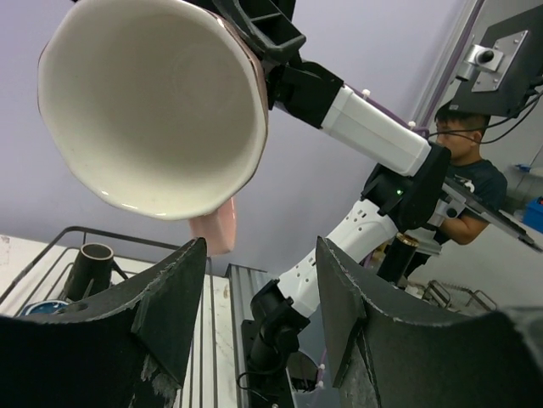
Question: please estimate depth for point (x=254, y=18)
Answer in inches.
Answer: 8.6

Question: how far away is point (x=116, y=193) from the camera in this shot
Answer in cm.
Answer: 14.0

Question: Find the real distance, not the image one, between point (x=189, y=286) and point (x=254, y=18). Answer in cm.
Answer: 18.3

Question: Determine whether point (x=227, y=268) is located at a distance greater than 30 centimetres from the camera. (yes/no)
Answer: yes

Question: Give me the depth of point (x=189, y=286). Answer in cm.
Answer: 12.1

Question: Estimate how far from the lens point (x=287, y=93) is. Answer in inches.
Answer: 12.6

